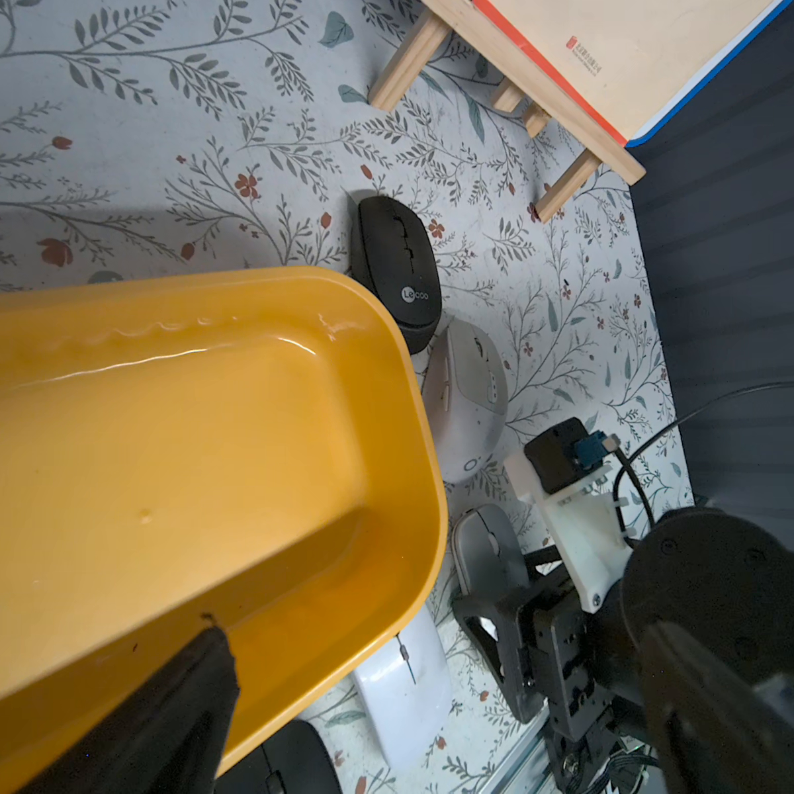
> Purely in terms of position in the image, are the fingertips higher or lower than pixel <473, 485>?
The fingertips are lower in the image.
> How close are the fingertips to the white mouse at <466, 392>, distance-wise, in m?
The white mouse at <466, 392> sits 0.195 metres from the gripper's fingertips.
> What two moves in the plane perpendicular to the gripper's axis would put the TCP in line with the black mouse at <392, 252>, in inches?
The alignment correction needed for the black mouse at <392, 252> in the tool frame is 1.0 inches to the left and 1.5 inches up.
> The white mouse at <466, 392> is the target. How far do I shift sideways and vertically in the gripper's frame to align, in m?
Aligning the claw with the white mouse at <466, 392> in gripper coordinates takes 0.022 metres to the right and 0.037 metres down.
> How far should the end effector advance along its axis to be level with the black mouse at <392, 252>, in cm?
To be level with the black mouse at <392, 252>, the gripper must still advance 22.0 centimetres.
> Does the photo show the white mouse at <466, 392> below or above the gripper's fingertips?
The white mouse at <466, 392> appears above the gripper's fingertips in the photo.
